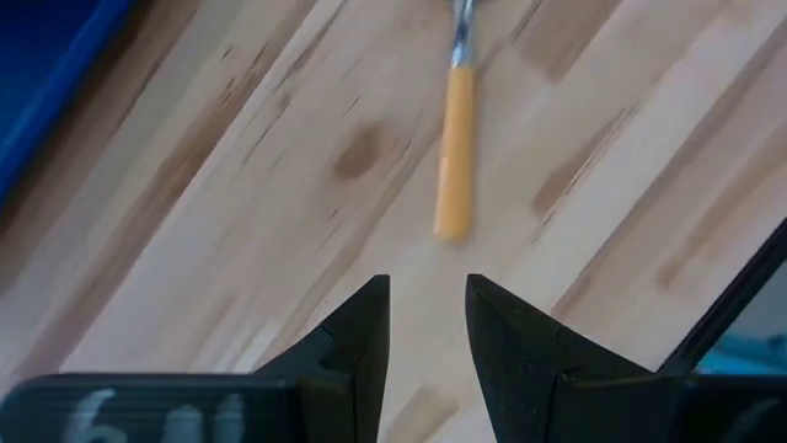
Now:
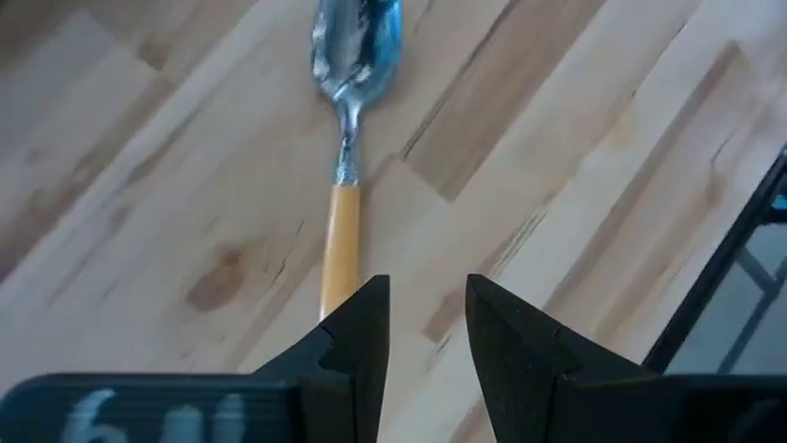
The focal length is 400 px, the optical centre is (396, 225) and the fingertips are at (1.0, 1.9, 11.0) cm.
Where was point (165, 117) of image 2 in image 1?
[315, 18]
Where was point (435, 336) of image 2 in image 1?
[541, 209]
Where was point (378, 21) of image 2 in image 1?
out of view
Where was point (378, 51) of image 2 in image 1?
out of view
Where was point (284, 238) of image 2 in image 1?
[410, 117]
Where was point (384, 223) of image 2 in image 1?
[494, 105]
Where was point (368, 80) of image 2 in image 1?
out of view
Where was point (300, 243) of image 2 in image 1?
[423, 122]
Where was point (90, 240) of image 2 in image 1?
[264, 121]
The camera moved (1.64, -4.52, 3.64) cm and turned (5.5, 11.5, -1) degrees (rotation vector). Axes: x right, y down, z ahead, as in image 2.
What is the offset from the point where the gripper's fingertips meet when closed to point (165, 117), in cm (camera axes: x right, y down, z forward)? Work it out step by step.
Match in image 1: (315, 18)
Lens distortion: small
Without the rotation = (315, 18) rotated by (-5.5, -11.5, 1) degrees = (236, 52)
Parallax in x = 236 − 165 = 71 px
Pixels from centre = 236 − 396 = -160 px
Depth = (focal length × move right − pixels from centre × move ahead) / parallax = (400 × 1.64 − (-160) × 3.64) / 71 = (656 − (-582.4)) / 71 = 1238.4 / 71 = 17.4 cm
Right of the camera = (x − centre x) × depth / focal length = (165 − 396) × 17.4 / 400 = -10.0 cm
Down from the camera = (y − centre y) × depth / focal length = (117 − 225) × 17.4 / 400 = -4.7 cm
Offset = (right, down, depth) − fingertips = (-10.0, -4.7, 17.4) − (1.0, 1.9, 11.0) = (-11.0, -6.6, 6.4) cm
Between the fingers? no
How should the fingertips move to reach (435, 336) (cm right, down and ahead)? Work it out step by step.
Match in image 1: (541, 209)
Lens distortion: small
Without the rotation = (541, 209) rotated by (-5.5, -11.5, 1) degrees = (455, 249)
Parallax in y = 249 − 336 = -87 px
Pixels from centre = 249 − 225 = 24 px
Depth = (focal length × move down − pixels from centre × move ahead) / parallax = (400 × (-4.52) − 24 × 3.64) / (-87) = (-1808 − 87.36) / (-87) = -1895.36 / (-87) = 21.8 cm
Right of the camera = (x − centre x) × depth / focal length = (435 − 396) × 21.8 / 400 = 2.1 cm
Down from the camera = (y − centre y) × depth / focal length = (336 − 225) × 21.8 / 400 = 6.0 cm
Offset = (right, down, depth) − fingertips = (2.1, 6.0, 21.8) − (1.0, 1.9, 11.0) = (1.1, 4.1, 10.8) cm
Between the fingers? no
